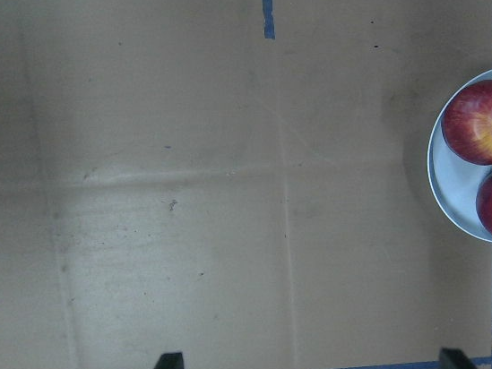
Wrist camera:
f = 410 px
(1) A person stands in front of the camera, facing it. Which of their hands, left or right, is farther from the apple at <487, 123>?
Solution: right
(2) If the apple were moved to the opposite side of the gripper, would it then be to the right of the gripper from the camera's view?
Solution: no
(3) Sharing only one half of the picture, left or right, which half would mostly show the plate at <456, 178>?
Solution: right
